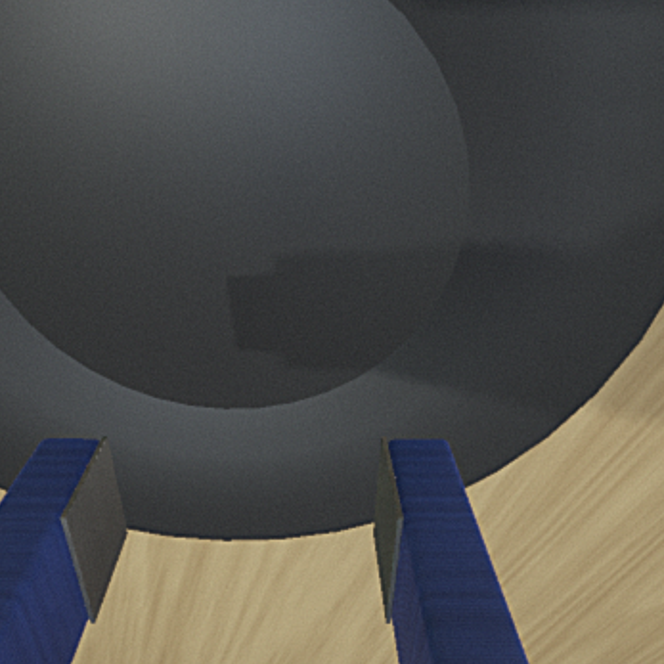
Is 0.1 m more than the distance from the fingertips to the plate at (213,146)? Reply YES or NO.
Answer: YES
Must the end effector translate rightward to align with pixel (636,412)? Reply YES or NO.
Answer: YES
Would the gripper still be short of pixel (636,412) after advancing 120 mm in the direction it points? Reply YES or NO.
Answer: NO
